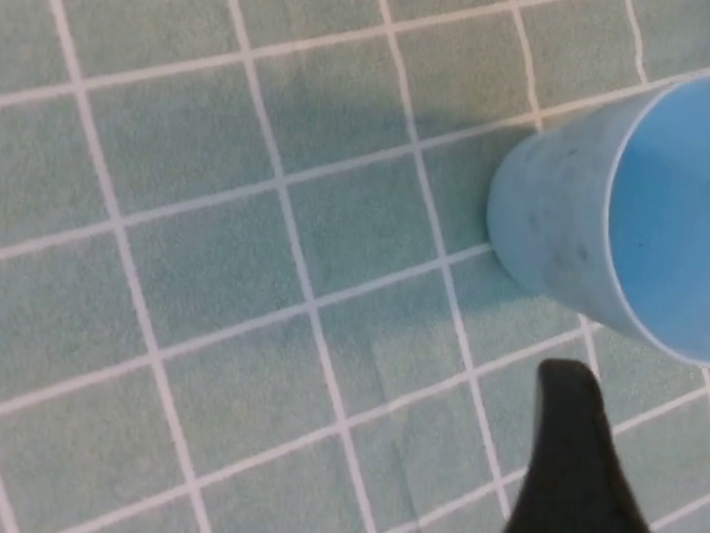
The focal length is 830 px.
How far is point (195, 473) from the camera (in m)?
0.240
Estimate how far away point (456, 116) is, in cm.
27.3
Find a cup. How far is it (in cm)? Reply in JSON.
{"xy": [668, 213], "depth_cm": 28.1}
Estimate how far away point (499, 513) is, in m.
0.279
